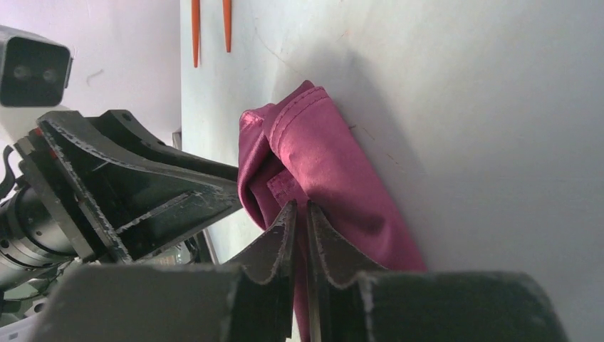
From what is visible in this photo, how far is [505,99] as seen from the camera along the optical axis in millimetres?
75

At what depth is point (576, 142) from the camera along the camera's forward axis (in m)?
0.06

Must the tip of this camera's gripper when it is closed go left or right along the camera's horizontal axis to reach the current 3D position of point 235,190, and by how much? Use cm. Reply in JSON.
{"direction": "left", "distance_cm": 4.0}

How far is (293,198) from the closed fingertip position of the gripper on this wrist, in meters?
0.01

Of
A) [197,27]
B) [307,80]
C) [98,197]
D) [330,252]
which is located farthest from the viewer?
[197,27]

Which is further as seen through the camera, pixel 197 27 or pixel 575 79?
pixel 197 27

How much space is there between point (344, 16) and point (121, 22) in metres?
0.45

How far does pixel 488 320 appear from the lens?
1.18 inches

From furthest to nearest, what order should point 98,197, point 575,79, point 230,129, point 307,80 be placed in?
point 230,129 > point 98,197 > point 307,80 > point 575,79

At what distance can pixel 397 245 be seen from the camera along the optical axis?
0.10 m

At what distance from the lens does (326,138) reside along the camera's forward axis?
11.8cm

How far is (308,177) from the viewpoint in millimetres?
122

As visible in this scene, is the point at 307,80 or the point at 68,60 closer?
the point at 307,80

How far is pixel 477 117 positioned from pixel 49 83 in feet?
0.81

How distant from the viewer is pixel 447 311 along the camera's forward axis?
0.100 feet

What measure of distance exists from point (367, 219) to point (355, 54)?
6.3cm

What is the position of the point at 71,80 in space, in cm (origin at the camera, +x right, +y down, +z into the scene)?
(-35.5, -13.9, 46.3)

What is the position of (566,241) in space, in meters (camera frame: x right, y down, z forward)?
(0.059, 0.016, 0.068)

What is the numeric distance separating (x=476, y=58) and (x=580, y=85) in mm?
24

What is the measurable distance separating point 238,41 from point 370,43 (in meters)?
0.15

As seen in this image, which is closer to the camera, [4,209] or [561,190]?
[561,190]

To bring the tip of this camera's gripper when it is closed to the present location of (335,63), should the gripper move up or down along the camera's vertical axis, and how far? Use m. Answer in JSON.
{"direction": "up", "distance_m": 0.063}

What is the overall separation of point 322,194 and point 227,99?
0.602 ft

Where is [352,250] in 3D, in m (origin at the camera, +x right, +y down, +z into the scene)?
(0.014, 0.023, 0.088)

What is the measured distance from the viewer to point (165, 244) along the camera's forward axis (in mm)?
188

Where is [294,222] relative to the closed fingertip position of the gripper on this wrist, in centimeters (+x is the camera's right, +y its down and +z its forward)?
(-0.2, 0.2, -3.4)

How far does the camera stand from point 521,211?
2.96 inches
